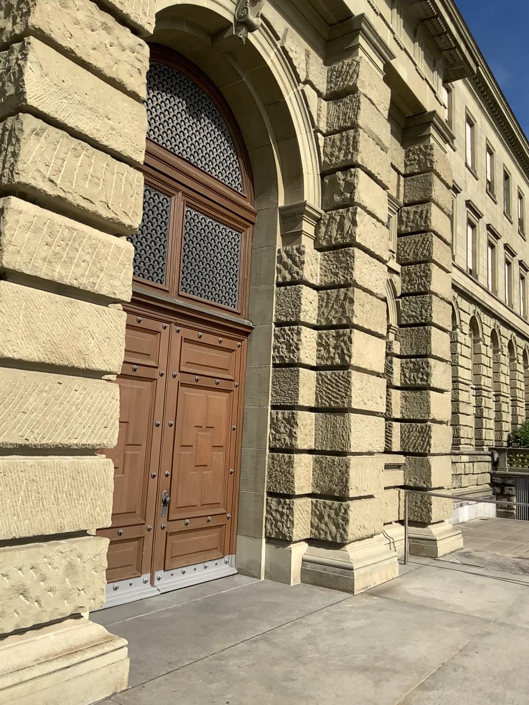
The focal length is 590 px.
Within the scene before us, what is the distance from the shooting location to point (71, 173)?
372 cm

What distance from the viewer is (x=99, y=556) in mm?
3791

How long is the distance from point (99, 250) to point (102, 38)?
1496mm

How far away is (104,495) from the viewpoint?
3.88 metres

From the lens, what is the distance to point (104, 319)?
3.95 m

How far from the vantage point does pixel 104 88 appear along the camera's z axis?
13.1ft

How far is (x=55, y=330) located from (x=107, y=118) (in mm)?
1506

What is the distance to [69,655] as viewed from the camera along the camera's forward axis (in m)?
3.51

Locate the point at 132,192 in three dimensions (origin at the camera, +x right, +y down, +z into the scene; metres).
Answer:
(-0.91, -1.05, 4.07)

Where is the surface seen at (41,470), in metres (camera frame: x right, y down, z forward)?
(-1.33, 0.75, 3.51)

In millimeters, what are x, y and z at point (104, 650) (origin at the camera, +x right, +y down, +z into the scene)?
(-990, 1903, 3660)

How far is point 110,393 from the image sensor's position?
3.97m

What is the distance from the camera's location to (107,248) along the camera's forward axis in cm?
394

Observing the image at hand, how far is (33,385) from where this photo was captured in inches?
138
